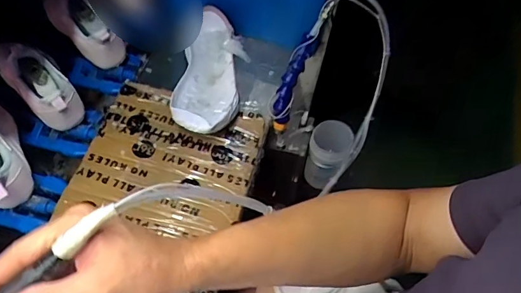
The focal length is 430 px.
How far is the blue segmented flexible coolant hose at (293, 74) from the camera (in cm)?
64.4
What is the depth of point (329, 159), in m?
0.751
